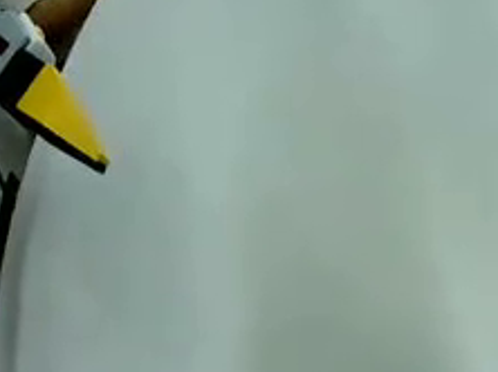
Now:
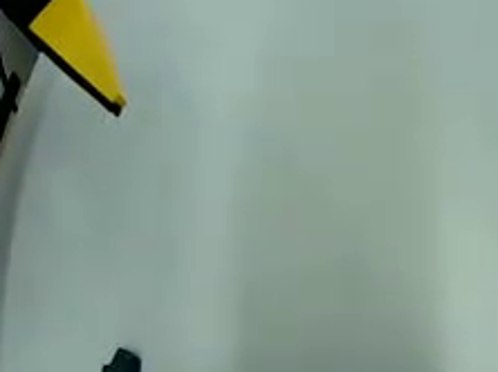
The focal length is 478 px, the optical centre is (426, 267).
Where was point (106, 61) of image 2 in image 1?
[87, 125]
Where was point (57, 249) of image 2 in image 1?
[67, 322]
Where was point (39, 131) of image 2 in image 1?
[38, 213]
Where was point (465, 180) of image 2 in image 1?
[444, 206]
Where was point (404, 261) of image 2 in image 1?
[396, 289]
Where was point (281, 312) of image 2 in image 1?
[284, 354]
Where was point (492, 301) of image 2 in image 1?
[485, 315]
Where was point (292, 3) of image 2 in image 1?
[263, 69]
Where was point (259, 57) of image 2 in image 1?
[237, 122]
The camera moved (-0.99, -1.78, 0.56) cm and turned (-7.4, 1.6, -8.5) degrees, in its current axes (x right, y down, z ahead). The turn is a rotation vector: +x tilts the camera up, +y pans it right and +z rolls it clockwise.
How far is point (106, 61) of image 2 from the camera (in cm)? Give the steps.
Same point in image 1: (87, 125)
Lens distortion: too large to triangulate
Depth by eye ≈ 11.2 cm
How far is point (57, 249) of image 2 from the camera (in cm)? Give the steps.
Same point in image 1: (67, 322)
Lens distortion: too large to triangulate
Depth by eye ≈ 21.1 cm
